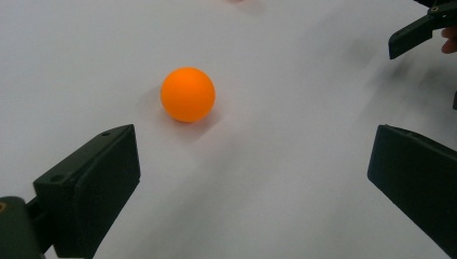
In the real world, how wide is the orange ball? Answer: Around 3.8cm
